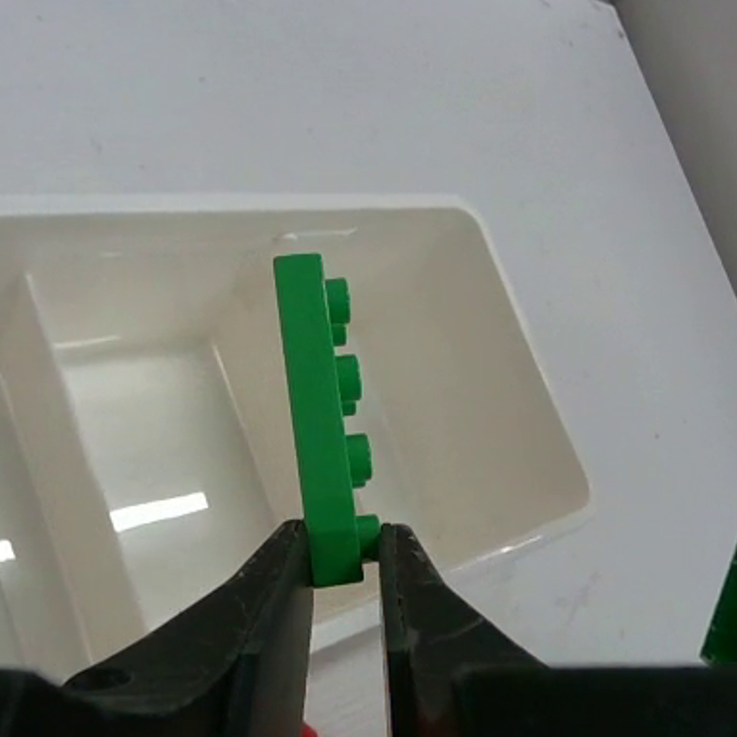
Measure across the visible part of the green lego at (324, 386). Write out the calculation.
True size ≈ 6.3 cm
Edge pixels: (308, 254), (349, 581)
Apparent size = √((349 - 308)² + (581 - 254)²) = 330 px
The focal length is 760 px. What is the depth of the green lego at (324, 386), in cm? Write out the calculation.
Distance = focal length × true size / apparent size = 760 × 6.3 / 330 = 14.5 cm
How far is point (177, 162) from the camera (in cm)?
35.1
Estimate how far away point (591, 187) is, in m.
0.546
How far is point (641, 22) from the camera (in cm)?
68.7
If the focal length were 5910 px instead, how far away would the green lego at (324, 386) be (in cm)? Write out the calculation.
Distance = focal length × true size / apparent size = 5910 × 6.3 / 330 = 112.8 cm
